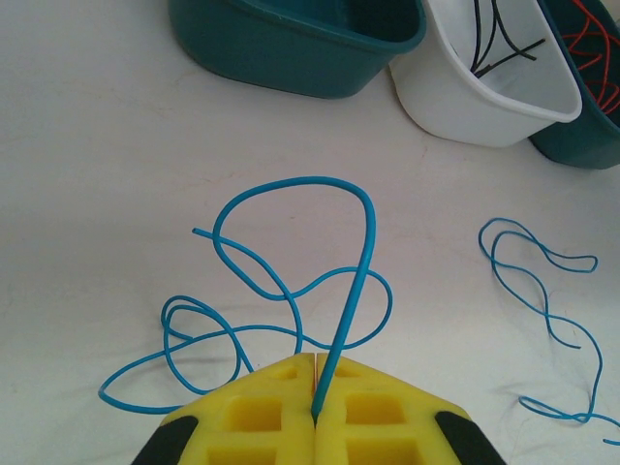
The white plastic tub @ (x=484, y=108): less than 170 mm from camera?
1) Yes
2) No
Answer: 2) No
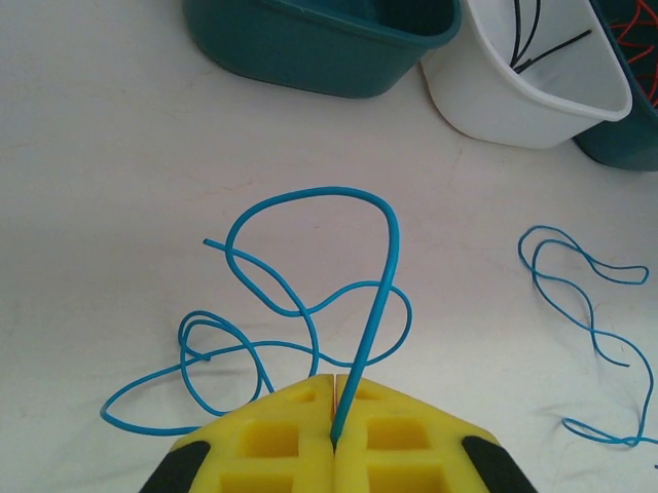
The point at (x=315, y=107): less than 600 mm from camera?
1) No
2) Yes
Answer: 2) Yes
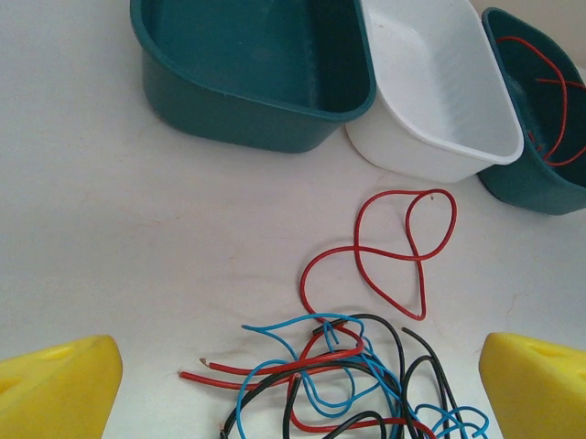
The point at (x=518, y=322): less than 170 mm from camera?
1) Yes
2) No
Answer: 2) No
